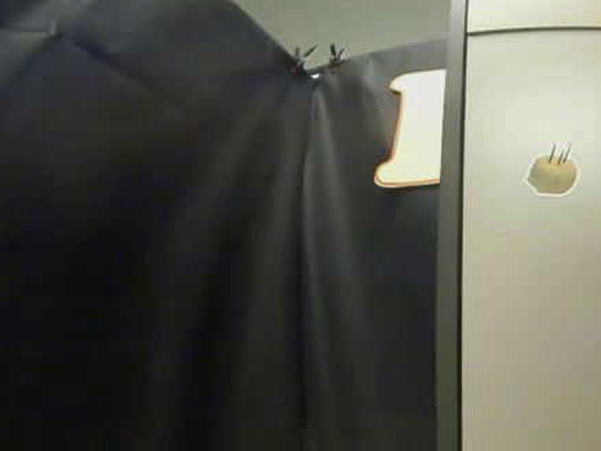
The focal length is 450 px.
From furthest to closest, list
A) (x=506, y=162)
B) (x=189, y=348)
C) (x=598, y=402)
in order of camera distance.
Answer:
(x=189, y=348) → (x=506, y=162) → (x=598, y=402)

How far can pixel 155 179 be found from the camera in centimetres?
57.7

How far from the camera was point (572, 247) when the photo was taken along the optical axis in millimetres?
238

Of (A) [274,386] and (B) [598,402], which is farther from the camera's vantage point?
(A) [274,386]

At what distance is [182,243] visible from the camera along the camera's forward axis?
0.607m

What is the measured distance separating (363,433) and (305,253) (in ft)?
1.294

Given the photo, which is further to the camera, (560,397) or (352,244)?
(352,244)

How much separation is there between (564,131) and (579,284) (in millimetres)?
127

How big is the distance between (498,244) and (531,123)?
108mm

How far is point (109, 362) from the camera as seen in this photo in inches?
18.43

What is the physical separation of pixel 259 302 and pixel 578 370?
1.868 feet

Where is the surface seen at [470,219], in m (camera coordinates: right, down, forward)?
(0.112, -0.006, 0.280)

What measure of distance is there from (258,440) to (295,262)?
1.200 feet

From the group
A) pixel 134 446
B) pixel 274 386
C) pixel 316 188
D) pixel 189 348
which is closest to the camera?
pixel 134 446

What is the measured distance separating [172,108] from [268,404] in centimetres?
54.1

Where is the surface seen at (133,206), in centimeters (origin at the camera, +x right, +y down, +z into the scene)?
(-21.8, -4.0, 54.1)

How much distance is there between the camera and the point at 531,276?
0.809 feet

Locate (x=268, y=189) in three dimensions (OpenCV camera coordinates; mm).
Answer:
(-61, -74, 801)

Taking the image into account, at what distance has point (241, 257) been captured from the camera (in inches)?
28.04

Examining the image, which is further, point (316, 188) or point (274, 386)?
point (316, 188)

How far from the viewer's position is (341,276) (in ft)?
2.601

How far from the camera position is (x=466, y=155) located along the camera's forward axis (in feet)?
0.979

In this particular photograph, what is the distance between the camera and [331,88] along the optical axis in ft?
3.178
